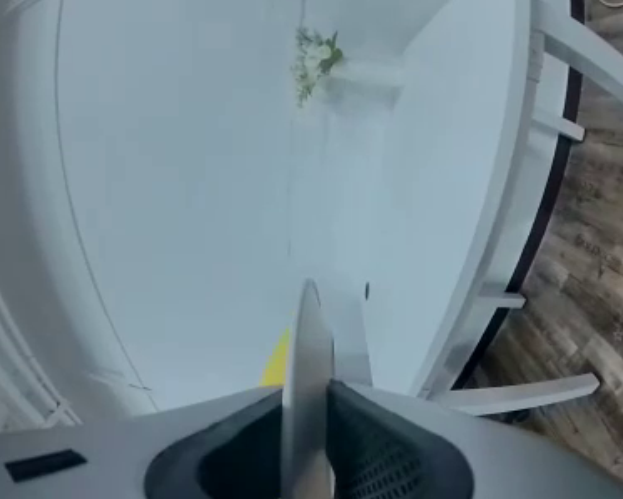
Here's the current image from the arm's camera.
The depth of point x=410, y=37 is 66.3 cm.
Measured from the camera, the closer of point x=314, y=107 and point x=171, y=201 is point x=314, y=107.
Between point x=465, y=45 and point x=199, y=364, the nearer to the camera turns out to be point x=465, y=45.
